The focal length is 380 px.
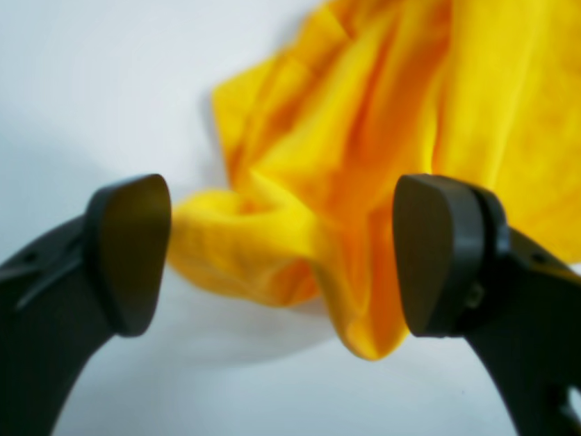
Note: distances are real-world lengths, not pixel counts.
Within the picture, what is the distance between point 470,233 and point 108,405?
0.703ft

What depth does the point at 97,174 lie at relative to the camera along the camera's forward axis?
204mm

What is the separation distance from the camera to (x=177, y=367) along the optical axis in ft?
0.649

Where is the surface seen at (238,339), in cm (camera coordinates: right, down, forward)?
(-2.6, 6.2, 19.3)

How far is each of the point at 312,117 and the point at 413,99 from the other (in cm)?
4.2

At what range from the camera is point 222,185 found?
0.635 feet

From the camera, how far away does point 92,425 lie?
0.680 ft

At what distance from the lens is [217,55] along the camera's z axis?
19.5cm

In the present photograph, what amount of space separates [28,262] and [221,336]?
5.26 inches

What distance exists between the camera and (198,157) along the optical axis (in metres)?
0.196

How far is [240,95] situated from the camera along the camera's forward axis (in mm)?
183

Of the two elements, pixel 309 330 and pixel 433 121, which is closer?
pixel 433 121

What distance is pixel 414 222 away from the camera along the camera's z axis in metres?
0.089

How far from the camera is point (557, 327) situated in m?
0.062

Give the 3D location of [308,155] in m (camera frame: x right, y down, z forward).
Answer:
(0.008, -0.027, 0.164)

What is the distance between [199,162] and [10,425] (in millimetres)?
148

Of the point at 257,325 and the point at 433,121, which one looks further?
the point at 257,325

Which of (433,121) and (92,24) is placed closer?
(433,121)

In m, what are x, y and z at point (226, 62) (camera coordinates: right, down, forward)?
(-0.033, -0.079, 0.194)

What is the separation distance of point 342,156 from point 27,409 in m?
0.137

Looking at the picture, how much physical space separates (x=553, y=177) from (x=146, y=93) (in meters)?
0.201
